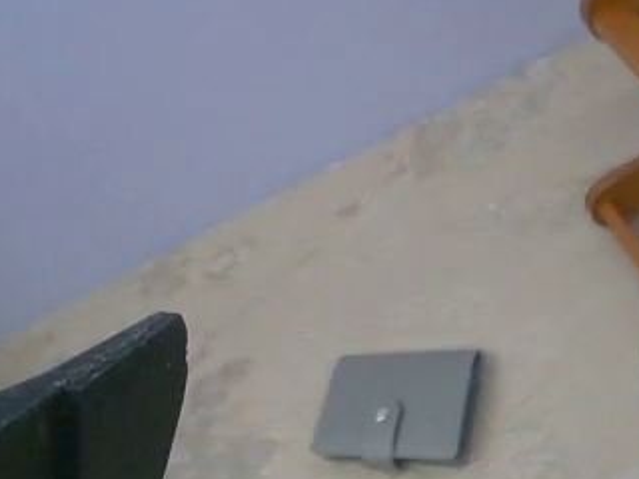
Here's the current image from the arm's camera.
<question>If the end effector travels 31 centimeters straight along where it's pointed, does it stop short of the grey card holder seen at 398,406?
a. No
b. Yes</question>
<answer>a</answer>
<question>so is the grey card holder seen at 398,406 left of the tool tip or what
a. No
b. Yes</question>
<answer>b</answer>
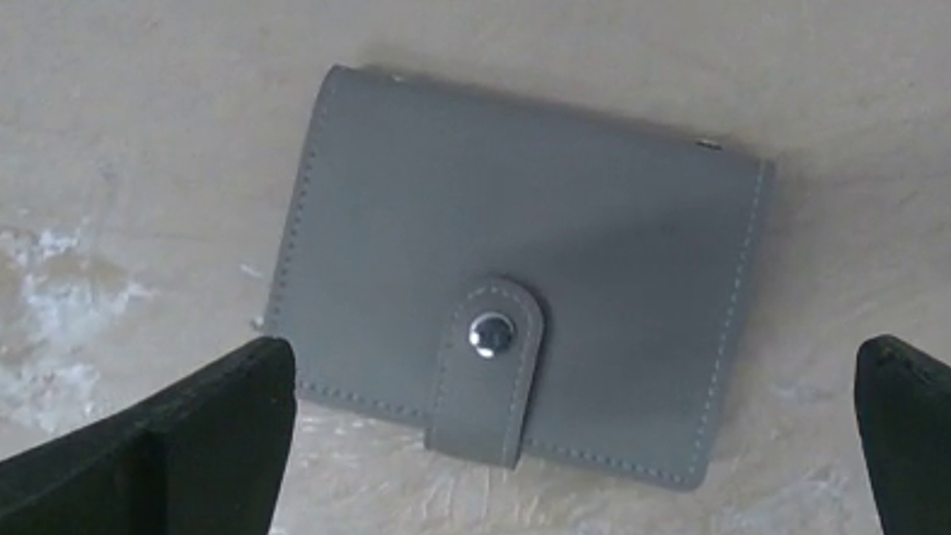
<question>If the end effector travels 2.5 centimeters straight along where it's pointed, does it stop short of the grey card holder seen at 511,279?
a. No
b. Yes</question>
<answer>b</answer>
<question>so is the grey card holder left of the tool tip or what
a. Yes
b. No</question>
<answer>a</answer>
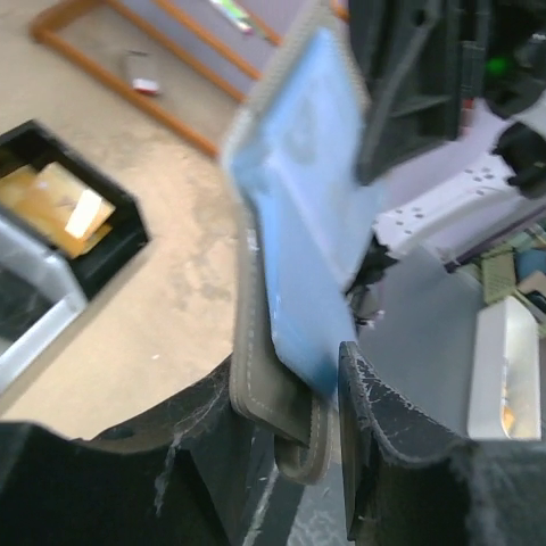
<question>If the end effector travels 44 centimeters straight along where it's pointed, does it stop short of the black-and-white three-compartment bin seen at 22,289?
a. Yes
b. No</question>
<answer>b</answer>
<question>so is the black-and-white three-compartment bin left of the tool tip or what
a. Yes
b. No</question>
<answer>a</answer>
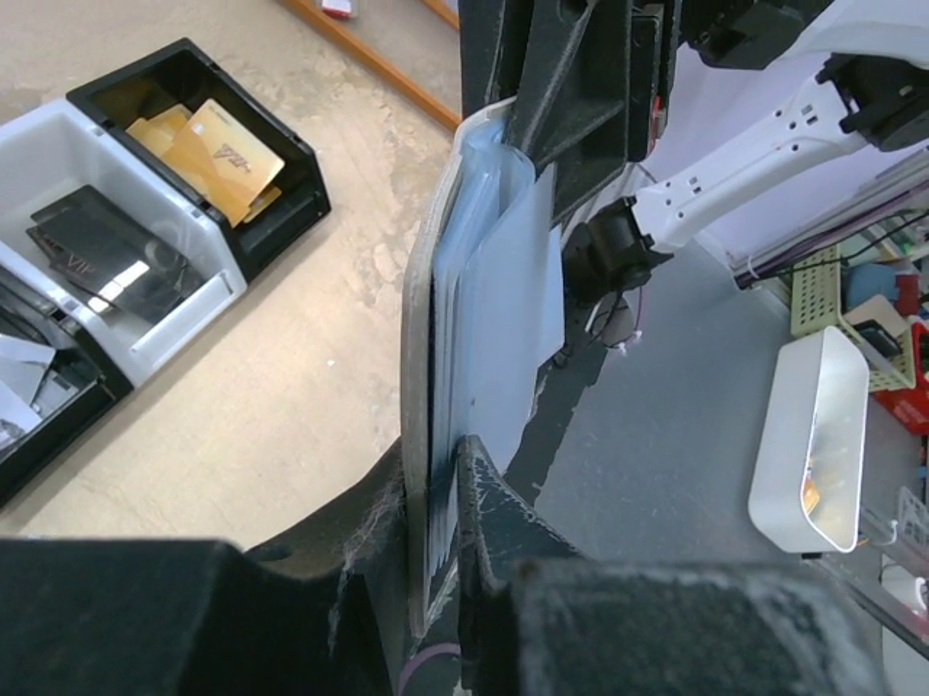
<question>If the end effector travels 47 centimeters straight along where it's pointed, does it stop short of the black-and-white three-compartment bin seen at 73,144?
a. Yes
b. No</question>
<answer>b</answer>
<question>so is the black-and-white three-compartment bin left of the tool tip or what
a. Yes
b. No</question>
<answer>a</answer>
